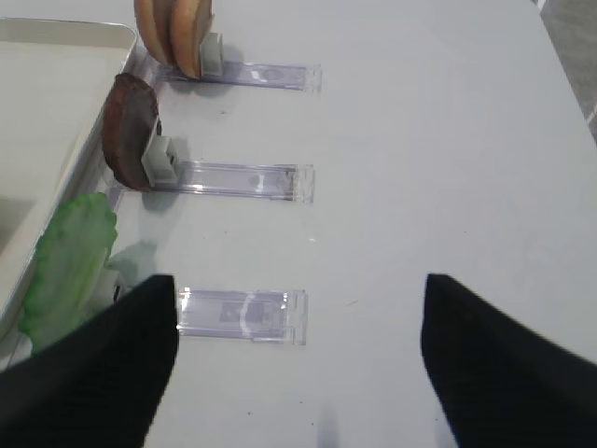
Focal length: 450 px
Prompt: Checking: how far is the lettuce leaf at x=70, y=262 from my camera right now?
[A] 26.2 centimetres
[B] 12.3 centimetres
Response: A

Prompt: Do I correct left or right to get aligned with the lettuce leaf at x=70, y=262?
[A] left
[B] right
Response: A

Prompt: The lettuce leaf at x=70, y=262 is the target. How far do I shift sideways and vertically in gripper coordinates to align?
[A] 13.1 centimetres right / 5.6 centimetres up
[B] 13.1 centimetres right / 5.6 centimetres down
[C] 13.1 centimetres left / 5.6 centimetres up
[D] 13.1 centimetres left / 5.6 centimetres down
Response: D

